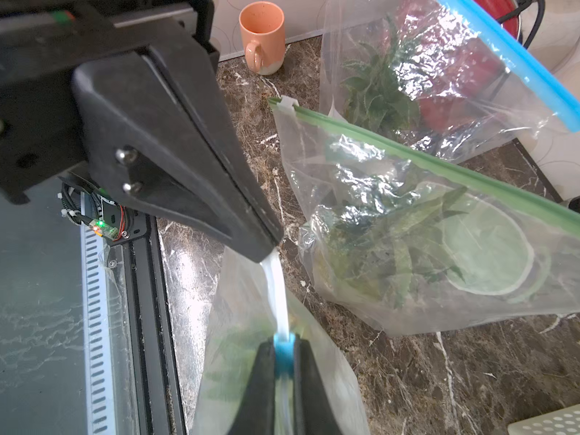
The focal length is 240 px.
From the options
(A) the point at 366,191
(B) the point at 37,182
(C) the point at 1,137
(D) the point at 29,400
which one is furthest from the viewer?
(D) the point at 29,400

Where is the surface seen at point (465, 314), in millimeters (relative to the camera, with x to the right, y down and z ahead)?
(129, 66, 183)

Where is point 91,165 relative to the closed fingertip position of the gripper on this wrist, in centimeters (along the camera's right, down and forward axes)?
(-7.9, -7.0, 0.1)

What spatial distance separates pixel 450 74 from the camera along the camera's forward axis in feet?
0.659

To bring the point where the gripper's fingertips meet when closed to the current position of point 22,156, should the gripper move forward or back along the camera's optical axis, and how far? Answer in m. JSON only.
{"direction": "back", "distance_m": 0.020}

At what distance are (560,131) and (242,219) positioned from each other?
0.236 m

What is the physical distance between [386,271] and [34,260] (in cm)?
55.7

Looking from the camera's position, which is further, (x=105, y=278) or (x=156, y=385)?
(x=105, y=278)

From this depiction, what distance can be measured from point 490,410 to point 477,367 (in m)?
0.051

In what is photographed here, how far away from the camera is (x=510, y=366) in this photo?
371 mm

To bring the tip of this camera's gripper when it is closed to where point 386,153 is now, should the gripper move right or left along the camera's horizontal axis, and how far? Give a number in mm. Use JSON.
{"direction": "right", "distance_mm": 67}

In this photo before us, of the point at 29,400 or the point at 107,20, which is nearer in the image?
the point at 107,20

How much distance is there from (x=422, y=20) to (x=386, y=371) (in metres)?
0.399

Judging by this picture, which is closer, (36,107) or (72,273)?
(36,107)

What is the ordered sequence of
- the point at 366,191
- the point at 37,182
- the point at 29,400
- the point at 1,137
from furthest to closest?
the point at 29,400 > the point at 366,191 > the point at 37,182 > the point at 1,137

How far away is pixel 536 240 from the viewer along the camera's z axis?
0.147 m

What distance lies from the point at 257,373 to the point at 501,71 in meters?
0.245

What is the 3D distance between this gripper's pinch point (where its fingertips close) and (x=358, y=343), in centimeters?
32.6

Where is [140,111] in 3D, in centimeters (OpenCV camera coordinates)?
(-4.6, -3.0, 7.3)

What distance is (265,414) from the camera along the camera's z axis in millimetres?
62

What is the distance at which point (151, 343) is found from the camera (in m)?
0.373

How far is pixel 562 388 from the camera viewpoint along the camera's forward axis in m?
0.364

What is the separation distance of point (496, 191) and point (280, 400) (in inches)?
6.16

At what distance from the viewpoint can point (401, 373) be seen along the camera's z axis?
14.36 inches

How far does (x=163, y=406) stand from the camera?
0.348 m

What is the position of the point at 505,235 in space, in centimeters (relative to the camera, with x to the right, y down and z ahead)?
(13.2, 1.0, 15.3)

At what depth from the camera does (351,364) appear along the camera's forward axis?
36.6 centimetres
